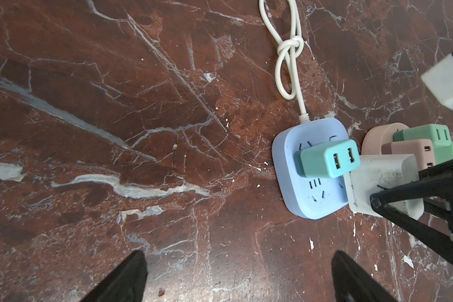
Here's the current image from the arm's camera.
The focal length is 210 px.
- How far sideways must you move the gripper to be aligned with the strip at (315, 208)? Use inches. Tell me briefly.
- Looks like 3.2 inches right.
- Quick one: depth of the strip at (315, 208)? Use inches. Tell me briefly.
- Close to 8.8 inches.
